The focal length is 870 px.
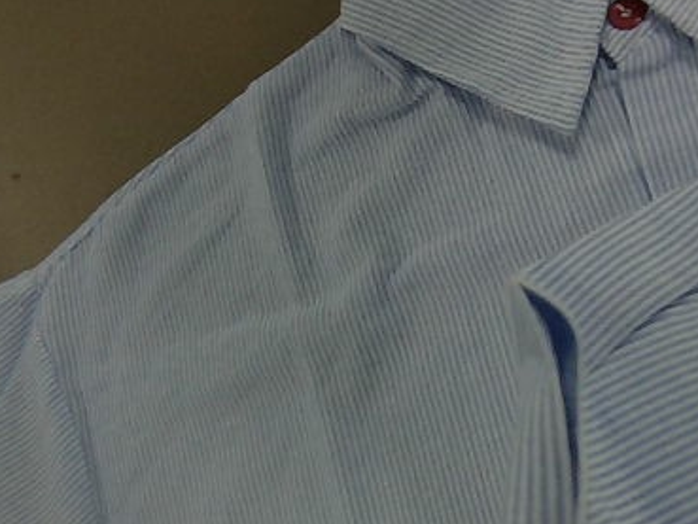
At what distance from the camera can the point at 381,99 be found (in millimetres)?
325

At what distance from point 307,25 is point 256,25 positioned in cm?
2.3

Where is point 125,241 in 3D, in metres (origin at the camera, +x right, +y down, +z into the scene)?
(-0.091, -0.008, 0.373)

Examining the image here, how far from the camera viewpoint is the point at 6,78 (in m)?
0.420

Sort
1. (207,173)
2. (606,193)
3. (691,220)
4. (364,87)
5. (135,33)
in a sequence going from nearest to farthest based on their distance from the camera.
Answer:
(691,220) < (606,193) < (364,87) < (207,173) < (135,33)

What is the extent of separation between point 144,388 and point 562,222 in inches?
7.06

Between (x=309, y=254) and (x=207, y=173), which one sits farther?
(x=207, y=173)

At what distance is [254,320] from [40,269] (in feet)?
0.362

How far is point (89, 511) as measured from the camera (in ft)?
1.188

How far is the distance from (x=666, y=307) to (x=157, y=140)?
22.5 cm

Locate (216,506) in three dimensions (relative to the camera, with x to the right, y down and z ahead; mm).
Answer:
(-50, 92, 336)

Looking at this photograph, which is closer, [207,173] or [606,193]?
[606,193]

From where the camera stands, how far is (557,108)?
0.944ft

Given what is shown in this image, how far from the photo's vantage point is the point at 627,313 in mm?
239

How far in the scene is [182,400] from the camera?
35.0 centimetres

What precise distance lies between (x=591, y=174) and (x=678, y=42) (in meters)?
0.051

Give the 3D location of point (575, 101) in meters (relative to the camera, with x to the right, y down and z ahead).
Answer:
(0.075, -0.053, 0.285)

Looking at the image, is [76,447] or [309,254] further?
[76,447]

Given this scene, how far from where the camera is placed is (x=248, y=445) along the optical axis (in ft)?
1.094

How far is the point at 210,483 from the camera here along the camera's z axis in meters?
0.339

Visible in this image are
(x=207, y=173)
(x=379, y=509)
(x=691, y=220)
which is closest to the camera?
(x=691, y=220)

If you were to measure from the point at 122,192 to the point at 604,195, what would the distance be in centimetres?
20.1

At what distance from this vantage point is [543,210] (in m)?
0.293
